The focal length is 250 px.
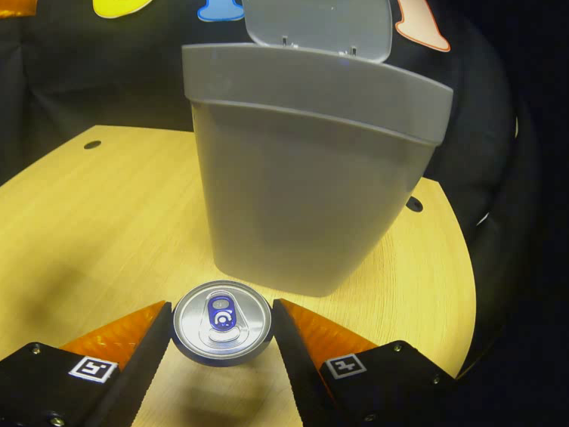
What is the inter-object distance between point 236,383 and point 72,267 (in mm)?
288

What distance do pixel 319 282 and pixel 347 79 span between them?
0.24 metres

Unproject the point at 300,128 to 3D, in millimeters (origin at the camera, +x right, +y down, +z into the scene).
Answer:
(12, -58, 141)

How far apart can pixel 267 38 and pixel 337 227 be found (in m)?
0.27

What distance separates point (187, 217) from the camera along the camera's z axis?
0.36 metres

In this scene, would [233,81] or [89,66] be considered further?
[89,66]

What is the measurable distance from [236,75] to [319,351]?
0.554 ft

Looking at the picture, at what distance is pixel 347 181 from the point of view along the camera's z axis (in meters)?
0.17

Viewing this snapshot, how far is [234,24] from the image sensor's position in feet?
1.22

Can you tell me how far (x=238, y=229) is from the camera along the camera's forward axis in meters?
0.23

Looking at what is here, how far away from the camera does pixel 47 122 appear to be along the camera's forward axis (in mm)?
469

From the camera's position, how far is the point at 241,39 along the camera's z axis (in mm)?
402

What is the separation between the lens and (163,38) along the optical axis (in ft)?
1.26

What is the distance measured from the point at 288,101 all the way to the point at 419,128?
85 millimetres

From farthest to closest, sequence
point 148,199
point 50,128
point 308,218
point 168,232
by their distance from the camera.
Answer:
point 50,128 > point 148,199 > point 168,232 > point 308,218

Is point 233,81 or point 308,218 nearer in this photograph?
point 233,81

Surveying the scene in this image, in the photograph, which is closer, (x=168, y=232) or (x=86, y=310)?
(x=86, y=310)

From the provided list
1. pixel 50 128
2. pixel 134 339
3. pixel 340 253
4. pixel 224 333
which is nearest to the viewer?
pixel 134 339

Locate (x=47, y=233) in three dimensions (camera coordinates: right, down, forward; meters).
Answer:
(-0.393, 0.047, 0.261)

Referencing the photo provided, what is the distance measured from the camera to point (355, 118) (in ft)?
0.42

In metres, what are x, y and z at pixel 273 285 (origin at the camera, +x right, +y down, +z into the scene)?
(-0.010, 0.104, 0.299)

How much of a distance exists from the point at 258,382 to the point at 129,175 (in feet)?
1.54

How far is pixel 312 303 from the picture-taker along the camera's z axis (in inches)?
11.61
